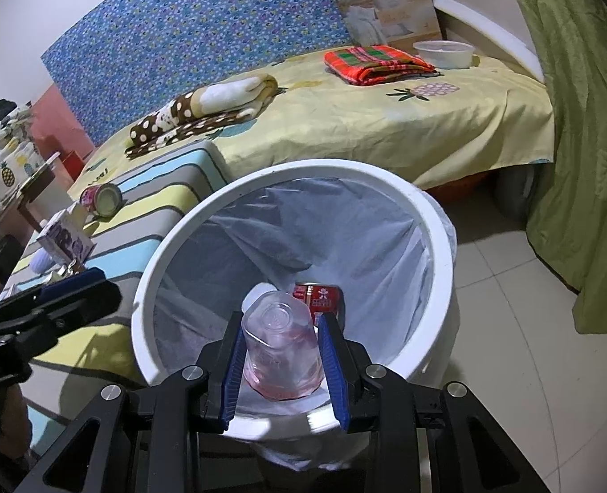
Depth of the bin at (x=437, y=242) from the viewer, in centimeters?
The camera is 15.7cm from the bin at (x=437, y=242).

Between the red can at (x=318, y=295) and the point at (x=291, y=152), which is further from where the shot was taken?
The point at (x=291, y=152), it's more distant.

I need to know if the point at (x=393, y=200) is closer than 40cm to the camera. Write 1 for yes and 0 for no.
1

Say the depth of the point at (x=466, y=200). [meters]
Maybe 0.864m.

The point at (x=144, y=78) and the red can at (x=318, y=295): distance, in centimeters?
That's roughly 154.0cm.

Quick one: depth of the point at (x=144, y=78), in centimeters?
Estimated at 109.8cm.

